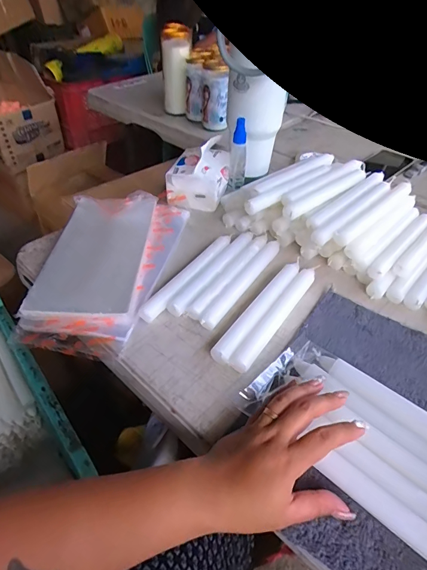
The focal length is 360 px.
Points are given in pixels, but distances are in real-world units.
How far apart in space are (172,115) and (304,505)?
945mm

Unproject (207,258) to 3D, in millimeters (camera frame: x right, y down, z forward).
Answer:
(-9, -38, 517)

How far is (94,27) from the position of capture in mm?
2210

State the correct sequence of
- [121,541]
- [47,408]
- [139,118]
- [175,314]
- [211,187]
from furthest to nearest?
[139,118] > [211,187] > [47,408] > [175,314] > [121,541]

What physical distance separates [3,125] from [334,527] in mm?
1759

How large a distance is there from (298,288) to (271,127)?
0.324 metres

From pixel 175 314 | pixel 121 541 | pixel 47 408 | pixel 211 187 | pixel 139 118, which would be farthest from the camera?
pixel 139 118

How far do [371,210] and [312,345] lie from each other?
248 millimetres

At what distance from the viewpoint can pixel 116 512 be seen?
271 millimetres

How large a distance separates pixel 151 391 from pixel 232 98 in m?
0.492

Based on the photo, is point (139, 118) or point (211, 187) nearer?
point (211, 187)

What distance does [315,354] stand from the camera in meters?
0.404

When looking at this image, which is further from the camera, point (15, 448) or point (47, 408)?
point (15, 448)

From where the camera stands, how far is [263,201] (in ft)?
1.738

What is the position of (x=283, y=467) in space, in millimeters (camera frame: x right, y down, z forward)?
(53, 138, 277)

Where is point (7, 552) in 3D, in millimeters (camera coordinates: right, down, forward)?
(-142, 184, 251)

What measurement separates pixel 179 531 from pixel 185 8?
1.628 meters

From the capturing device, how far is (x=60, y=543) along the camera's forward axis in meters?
0.258

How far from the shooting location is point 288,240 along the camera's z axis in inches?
22.21

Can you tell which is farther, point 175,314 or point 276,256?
point 276,256

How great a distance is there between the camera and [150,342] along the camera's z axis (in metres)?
0.427

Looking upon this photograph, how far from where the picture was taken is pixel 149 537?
272 mm

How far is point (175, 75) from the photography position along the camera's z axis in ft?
3.000
